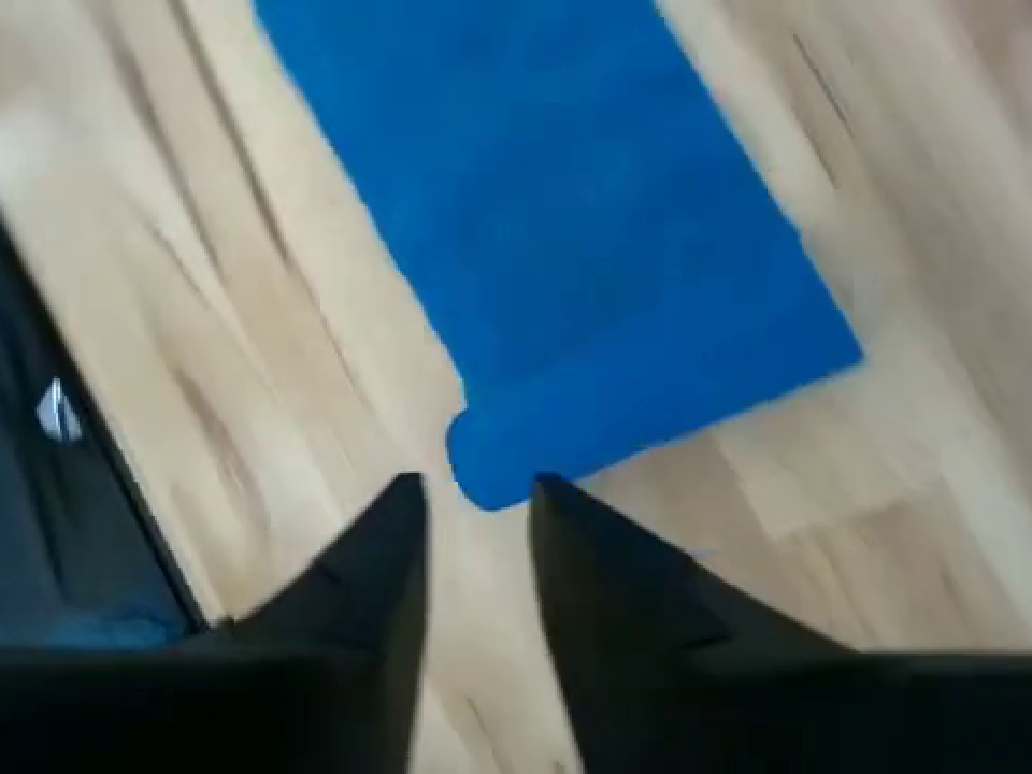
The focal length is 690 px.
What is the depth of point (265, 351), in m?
0.252
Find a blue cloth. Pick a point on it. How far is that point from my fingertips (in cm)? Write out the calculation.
Where the fingertips would meet: pixel (488, 499), depth ≈ 10.9 cm
Blue cloth: pixel (588, 233), depth ≈ 19.1 cm
Ahead = object depth - fingertip depth = 19.1 - 10.9 = 8.2 cm
Right of the fingertips ≈ 3.6 cm
Down from the fingertips ≈ -5.9 cm
Straight-line distance = sqrt(ahead^2 + right^2 + down^2) = sqrt(8.2^2 + 3.6^2 + (-5.9)^2) = 10.7 cm
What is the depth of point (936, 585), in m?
0.171
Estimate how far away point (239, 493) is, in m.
0.274
